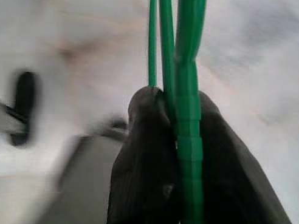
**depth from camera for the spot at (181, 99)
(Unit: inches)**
2.5 in

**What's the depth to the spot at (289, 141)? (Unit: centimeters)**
61.1 cm

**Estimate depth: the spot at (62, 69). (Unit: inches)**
23.1 in

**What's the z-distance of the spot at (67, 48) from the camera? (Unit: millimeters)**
581 mm

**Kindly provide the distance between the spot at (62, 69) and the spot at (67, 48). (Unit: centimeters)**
5.2 cm

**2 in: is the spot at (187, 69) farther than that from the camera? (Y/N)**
Y

